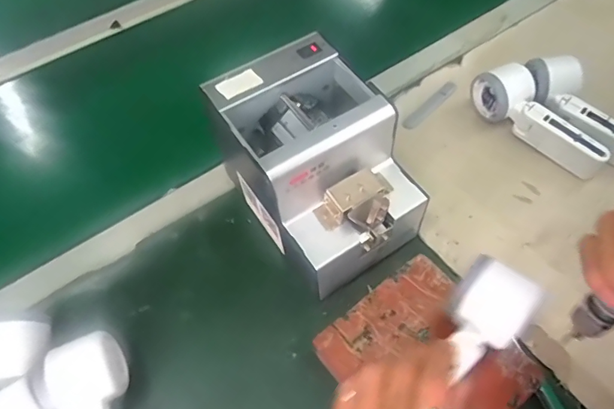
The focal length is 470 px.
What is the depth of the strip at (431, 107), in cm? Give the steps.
Edges: (404, 127), (455, 83)
True size ≈ 8.4 cm
Size in the image = sqrt((455 - 404)^2 + (127 - 83)^2) = 67 px
Depth = focal length * true size / size in the image = 470 * 8.4 / 67 = 58.9 cm
